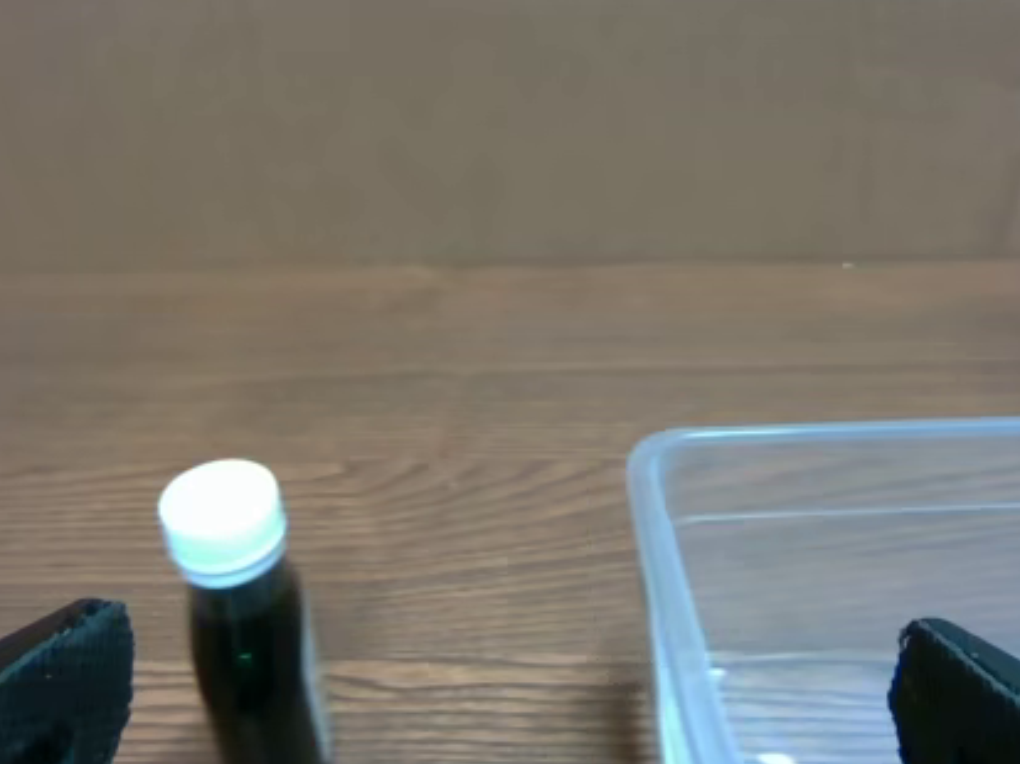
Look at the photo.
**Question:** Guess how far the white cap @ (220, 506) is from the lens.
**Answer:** Approx. 208 mm.

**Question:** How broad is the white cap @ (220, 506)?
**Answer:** Approx. 30 mm.

